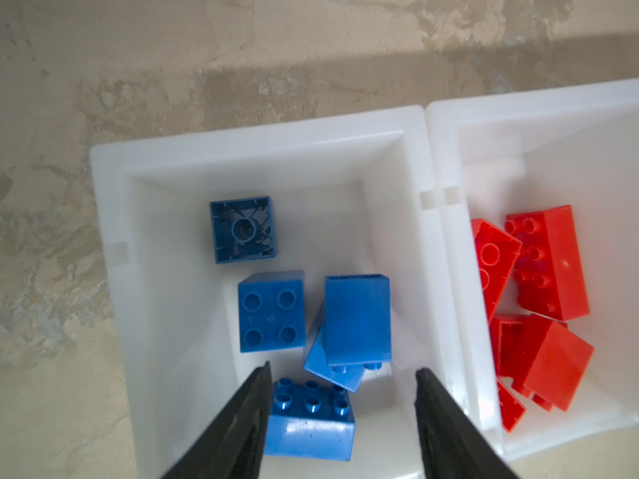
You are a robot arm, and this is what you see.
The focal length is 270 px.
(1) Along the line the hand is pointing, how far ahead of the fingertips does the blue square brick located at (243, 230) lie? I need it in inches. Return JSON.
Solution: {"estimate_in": 2.9}
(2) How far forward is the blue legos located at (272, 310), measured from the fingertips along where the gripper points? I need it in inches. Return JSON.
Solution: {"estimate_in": 1.6}
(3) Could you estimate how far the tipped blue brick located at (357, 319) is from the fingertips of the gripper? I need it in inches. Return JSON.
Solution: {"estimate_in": 1.4}
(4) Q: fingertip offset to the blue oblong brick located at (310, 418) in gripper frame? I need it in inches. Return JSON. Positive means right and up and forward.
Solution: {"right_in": -0.7, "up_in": -2.2, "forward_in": 0.9}
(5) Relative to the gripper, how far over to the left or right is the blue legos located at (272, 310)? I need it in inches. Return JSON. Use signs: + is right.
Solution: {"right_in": -1.4}
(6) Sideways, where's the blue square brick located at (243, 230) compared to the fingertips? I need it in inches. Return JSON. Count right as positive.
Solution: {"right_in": -2.2}
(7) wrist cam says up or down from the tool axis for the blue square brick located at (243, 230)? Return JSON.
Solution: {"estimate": "up"}
